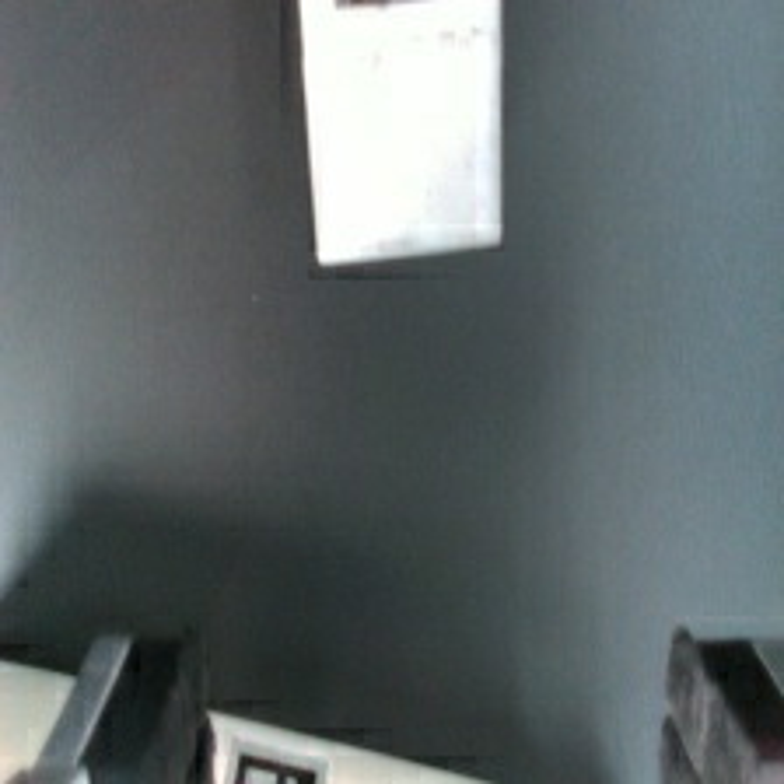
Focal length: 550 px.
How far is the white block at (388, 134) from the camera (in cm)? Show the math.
Physical size ≈ 3.1 cm
Edge pixels: (306, 134), (502, 134)
Apparent size = 502 − 306 = 196 px
Depth = focal length × physical size / apparent size = 550 × 3.1 / 196 = 8.7 cm
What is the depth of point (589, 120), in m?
0.12
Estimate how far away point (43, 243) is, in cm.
11.9
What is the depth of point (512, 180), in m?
0.12
